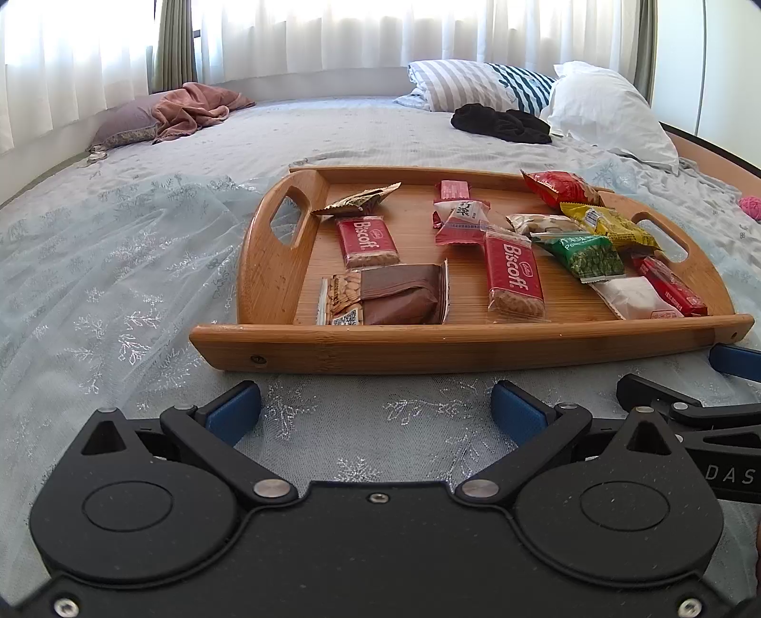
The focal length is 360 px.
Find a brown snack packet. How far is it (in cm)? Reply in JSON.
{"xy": [400, 293], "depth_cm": 17.2}
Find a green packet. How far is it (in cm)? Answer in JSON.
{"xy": [590, 256], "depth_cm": 19.9}
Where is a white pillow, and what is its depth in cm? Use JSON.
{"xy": [593, 106], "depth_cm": 80.4}
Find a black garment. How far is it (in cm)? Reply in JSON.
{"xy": [511, 125], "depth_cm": 68.9}
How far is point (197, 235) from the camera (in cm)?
25.7
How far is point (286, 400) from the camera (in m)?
0.15
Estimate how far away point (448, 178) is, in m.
0.35
